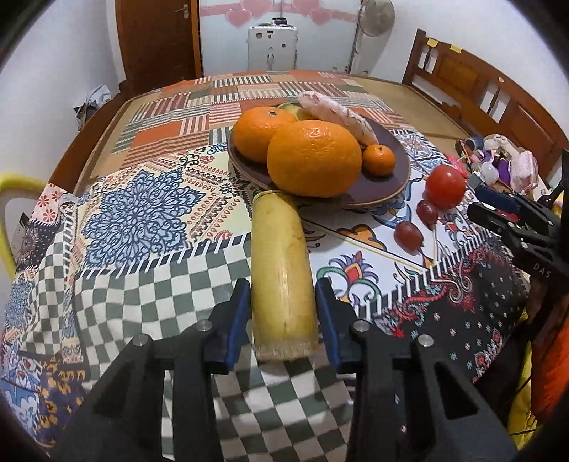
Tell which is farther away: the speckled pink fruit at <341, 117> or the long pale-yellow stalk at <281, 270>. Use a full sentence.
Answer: In terms of distance to the camera, between the speckled pink fruit at <341, 117> and the long pale-yellow stalk at <281, 270> the larger belongs to the speckled pink fruit.
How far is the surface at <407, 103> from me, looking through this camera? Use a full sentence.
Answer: From the lens, the surface at <407, 103> is about 92.3 centimetres away.
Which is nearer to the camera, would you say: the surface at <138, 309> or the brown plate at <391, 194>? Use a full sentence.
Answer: The nearer to the camera, of the surface at <138, 309> and the brown plate at <391, 194>, is the surface at <138, 309>.
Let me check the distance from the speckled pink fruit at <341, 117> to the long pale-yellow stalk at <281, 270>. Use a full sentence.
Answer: Measured in 3D, the distance from the speckled pink fruit at <341, 117> to the long pale-yellow stalk at <281, 270> is 15.1 centimetres.
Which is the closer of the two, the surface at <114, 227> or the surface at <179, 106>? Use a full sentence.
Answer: Between the surface at <114, 227> and the surface at <179, 106>, the one closer to the camera is the surface at <114, 227>.
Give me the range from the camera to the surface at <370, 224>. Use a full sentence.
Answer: In this image, the depth of the surface at <370, 224> is roughly 18.1 centimetres.
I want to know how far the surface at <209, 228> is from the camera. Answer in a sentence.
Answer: The distance between the camera and the surface at <209, 228> comes out to 17.3 centimetres.
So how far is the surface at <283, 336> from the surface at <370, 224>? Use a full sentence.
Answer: The distance from the surface at <283, 336> to the surface at <370, 224> is 12.7 centimetres.
